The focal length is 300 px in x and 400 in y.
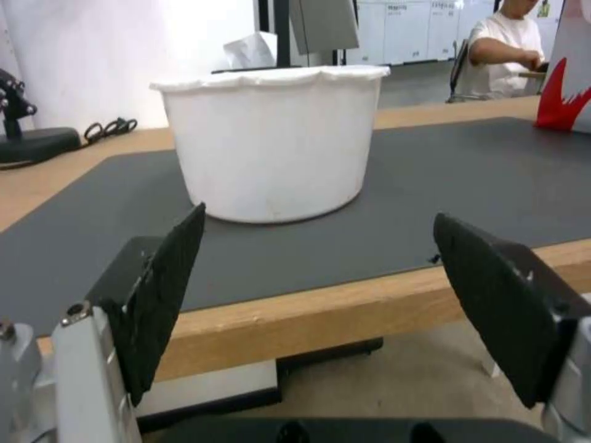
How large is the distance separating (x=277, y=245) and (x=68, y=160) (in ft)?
1.567

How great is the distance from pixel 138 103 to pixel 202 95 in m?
0.629

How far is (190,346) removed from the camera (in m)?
0.168

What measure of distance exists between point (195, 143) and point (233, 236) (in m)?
0.065

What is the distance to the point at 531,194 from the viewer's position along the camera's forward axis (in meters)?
0.286

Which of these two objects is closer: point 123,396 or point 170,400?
point 123,396

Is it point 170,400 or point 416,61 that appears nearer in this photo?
point 170,400

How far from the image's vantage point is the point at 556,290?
0.253ft

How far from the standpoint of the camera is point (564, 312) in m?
0.072

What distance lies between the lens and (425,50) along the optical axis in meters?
2.783

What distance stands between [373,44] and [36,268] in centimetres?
291.2

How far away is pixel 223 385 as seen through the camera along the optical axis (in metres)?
1.026

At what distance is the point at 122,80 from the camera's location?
71.7 cm

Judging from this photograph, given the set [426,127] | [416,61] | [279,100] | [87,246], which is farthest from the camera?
[416,61]

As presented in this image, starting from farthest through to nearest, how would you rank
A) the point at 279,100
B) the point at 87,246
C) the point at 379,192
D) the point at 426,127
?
1. the point at 426,127
2. the point at 379,192
3. the point at 87,246
4. the point at 279,100

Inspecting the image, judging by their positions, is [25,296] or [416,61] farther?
[416,61]

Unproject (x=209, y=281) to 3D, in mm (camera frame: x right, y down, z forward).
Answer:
(-56, 29, 198)

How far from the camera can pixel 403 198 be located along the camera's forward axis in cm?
29.5

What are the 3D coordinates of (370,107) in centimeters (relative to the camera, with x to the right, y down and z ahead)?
(6.6, -7.5, 25.9)

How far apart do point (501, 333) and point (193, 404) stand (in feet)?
3.658

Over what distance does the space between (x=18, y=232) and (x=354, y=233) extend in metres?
0.301

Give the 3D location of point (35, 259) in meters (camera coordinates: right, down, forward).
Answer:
(-0.199, 0.021, 0.226)

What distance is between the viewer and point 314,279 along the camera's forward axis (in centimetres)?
19.5
